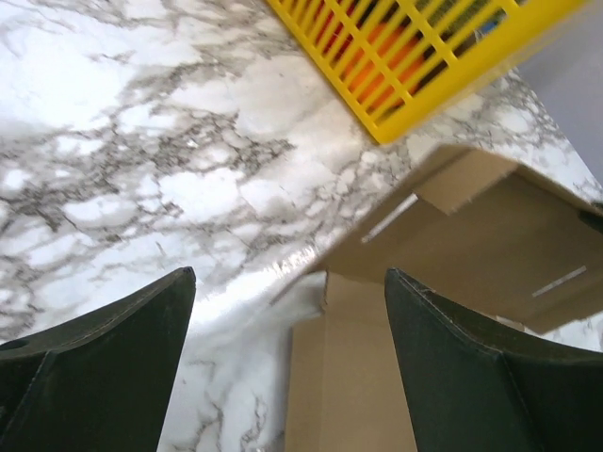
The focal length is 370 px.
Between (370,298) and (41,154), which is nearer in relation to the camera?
(41,154)

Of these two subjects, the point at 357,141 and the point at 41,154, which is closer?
the point at 41,154

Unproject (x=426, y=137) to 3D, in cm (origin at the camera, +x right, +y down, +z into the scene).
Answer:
(14.2, -10.9, 42.8)

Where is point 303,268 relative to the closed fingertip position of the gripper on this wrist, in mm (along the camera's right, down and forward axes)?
(6, 10, 132)

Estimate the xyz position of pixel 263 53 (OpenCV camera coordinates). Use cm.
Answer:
(-3.9, -17.1, 35.5)

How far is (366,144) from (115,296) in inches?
10.46

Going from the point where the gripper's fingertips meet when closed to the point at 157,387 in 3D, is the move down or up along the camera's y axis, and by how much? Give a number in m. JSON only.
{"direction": "down", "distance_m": 0.030}

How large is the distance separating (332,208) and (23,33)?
254 mm

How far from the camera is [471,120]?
496 millimetres

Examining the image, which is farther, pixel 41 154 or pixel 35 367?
pixel 41 154

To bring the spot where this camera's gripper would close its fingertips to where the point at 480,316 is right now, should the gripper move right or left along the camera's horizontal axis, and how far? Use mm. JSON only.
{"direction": "right", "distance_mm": 51}

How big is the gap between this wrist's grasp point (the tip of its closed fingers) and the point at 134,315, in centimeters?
6.4

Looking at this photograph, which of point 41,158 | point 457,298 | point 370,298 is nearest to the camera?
point 41,158

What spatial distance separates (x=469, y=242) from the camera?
25.1 cm

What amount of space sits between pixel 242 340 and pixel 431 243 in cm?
14.1

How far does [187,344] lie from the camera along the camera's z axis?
0.727 ft

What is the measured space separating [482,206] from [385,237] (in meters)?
0.061

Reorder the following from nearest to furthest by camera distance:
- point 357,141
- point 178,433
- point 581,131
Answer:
point 178,433, point 357,141, point 581,131

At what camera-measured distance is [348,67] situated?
0.347 meters

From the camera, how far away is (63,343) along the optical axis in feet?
0.249

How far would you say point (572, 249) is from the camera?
0.854 feet

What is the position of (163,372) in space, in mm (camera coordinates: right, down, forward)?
(-45, 45, 117)

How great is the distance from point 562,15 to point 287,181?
0.691 ft

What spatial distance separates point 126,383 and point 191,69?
0.278 m

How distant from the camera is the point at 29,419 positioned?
6.3 cm

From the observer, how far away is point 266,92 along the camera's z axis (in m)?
0.335

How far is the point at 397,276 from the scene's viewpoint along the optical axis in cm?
13.7
